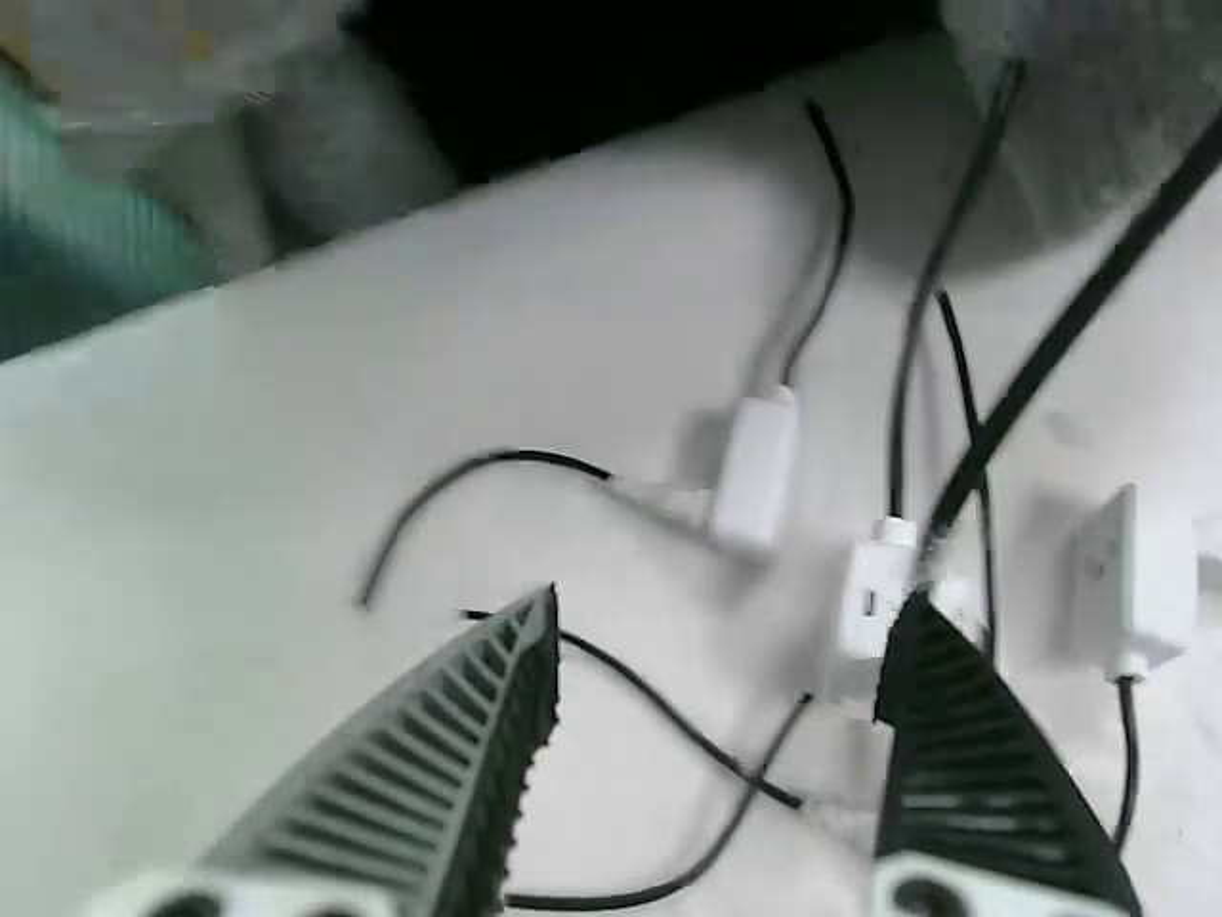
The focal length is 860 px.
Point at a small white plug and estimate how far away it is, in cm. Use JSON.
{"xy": [749, 514], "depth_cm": 27.3}
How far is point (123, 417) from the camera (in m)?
0.332
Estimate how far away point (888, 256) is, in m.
0.304
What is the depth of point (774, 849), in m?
0.262
